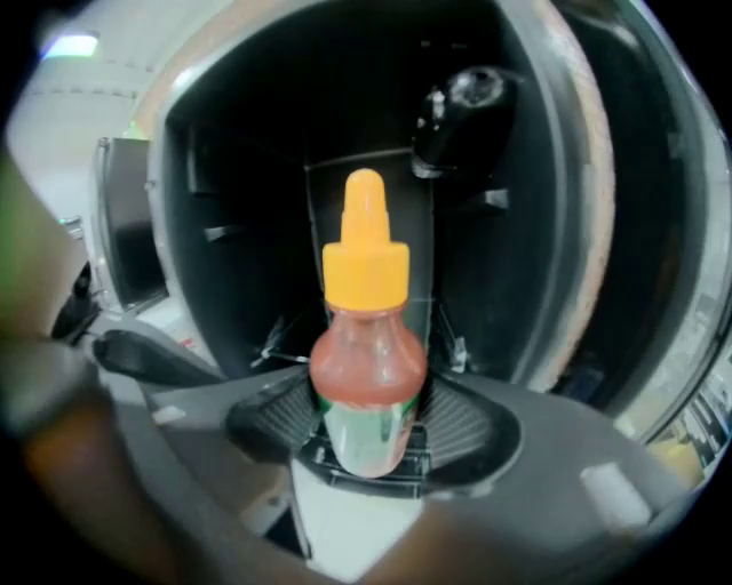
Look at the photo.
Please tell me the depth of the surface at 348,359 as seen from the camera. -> Estimated at 7.1 centimetres.
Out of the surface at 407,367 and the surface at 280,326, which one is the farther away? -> That's the surface at 280,326.
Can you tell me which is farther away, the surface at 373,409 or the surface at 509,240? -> The surface at 509,240 is deeper.
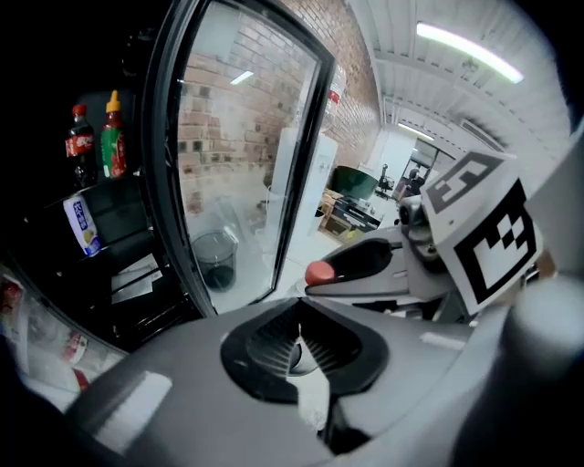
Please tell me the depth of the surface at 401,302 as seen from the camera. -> Estimated at 7.8 centimetres.
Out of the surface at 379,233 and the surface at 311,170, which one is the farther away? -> That's the surface at 311,170.
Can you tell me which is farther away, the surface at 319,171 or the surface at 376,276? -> The surface at 319,171 is deeper.
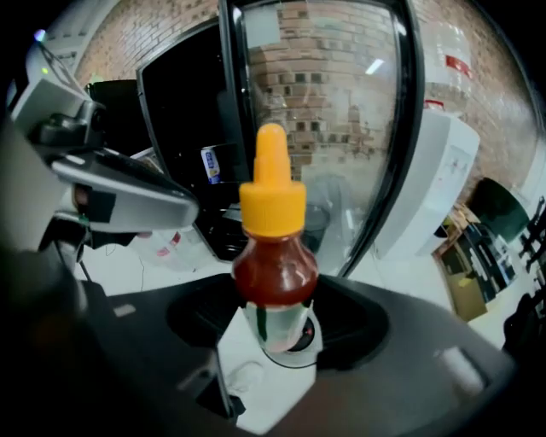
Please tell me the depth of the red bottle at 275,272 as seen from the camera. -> Estimated at 6.1 centimetres.
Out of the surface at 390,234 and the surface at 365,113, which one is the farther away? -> That's the surface at 390,234.
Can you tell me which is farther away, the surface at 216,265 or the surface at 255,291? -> The surface at 216,265 is deeper.
